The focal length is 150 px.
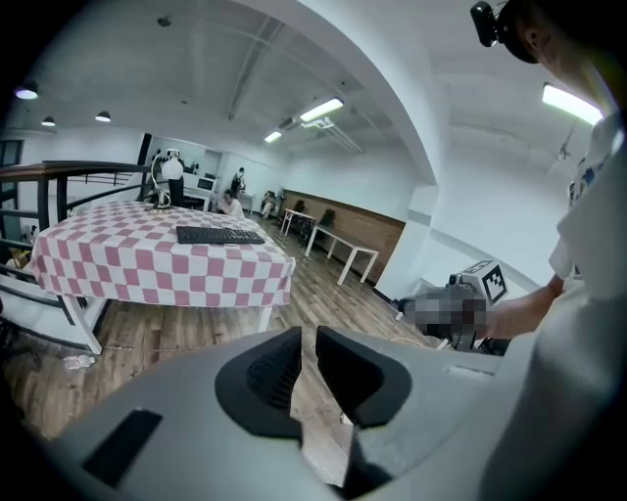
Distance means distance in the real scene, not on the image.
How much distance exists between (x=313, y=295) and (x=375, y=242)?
1946 mm

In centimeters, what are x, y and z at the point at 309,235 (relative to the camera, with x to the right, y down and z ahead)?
(-11.2, -50.8, 445.7)

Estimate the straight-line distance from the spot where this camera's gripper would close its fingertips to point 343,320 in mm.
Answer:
1809

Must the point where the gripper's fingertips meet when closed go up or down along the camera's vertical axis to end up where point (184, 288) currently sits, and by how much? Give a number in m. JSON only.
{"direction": "down", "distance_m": 0.102}

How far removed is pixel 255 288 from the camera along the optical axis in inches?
28.00

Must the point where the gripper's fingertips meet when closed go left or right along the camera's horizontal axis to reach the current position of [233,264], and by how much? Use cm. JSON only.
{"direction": "left", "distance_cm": 34.9}

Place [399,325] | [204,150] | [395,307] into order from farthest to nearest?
1. [204,150]
2. [395,307]
3. [399,325]

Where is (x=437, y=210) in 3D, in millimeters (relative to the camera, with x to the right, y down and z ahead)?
(2080, -692, 2022)

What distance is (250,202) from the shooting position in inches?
232.83

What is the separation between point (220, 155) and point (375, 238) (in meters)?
6.987

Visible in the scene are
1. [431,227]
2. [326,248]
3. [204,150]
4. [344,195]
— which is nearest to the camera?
[431,227]

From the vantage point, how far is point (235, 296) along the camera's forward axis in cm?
67.0

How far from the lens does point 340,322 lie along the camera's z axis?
1.644m

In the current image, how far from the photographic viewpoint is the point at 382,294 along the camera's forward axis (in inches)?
105.18

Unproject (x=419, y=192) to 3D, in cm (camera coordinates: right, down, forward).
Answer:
(183.8, -103.3, 214.5)

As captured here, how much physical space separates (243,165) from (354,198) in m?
4.872

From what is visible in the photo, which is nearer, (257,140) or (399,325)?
(399,325)

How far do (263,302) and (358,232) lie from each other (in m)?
3.114

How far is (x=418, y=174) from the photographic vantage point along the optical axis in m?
2.369

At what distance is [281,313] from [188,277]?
3.640ft

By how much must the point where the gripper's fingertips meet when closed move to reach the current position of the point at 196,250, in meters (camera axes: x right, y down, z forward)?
(-0.471, -0.058, 0.397)

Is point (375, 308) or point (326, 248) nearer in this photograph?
point (375, 308)

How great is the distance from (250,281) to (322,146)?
17.824 ft

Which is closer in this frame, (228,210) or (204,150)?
(228,210)

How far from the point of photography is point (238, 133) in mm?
4726

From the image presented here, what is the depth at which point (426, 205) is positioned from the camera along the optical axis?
6.738ft

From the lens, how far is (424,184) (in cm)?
207.8
